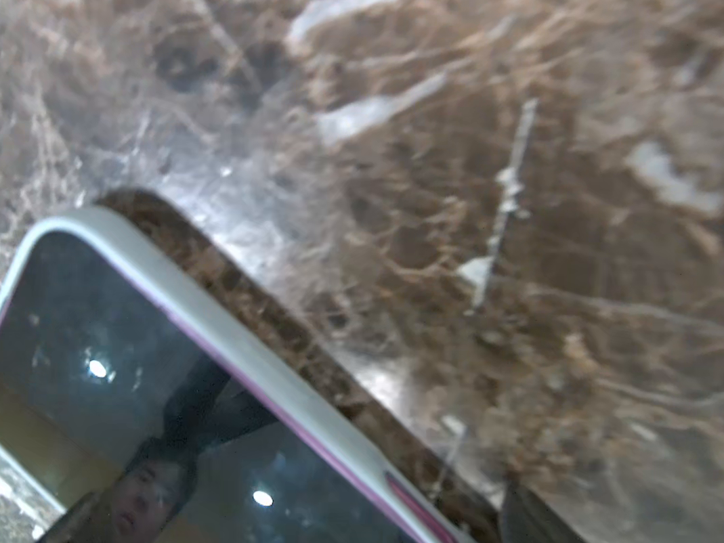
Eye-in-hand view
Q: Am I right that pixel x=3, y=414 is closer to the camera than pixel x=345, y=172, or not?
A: no
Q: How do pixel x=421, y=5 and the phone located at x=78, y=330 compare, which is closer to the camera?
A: pixel x=421, y=5
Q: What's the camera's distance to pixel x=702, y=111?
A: around 0.074 m
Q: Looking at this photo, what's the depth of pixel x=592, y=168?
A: around 0.079 m
